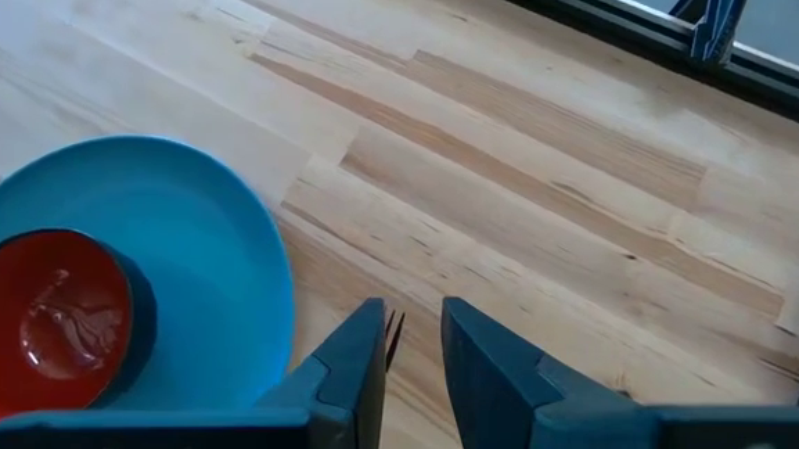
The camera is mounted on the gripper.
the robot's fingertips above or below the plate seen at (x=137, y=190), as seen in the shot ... below
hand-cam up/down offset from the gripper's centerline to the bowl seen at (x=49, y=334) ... down: 11.1 cm
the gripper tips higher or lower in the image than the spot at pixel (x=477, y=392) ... higher
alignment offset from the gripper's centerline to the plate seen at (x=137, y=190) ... left: 19.5 cm; down: 3.1 cm
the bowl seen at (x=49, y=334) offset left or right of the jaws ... left: 23.1 cm
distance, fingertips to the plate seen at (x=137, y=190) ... 31.4 cm
